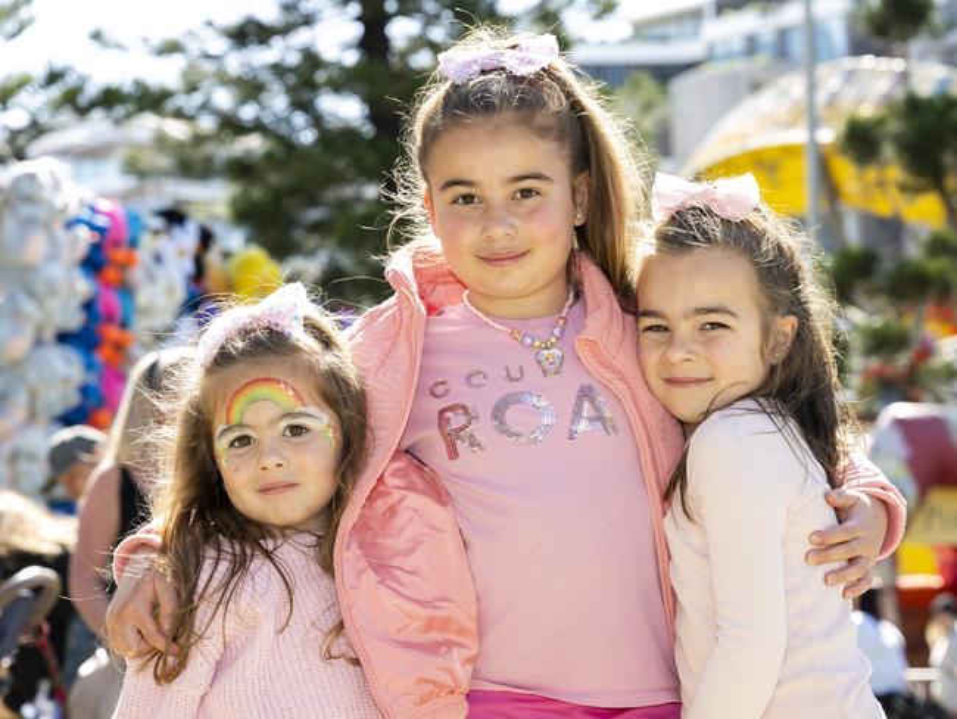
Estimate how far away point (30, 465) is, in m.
7.539
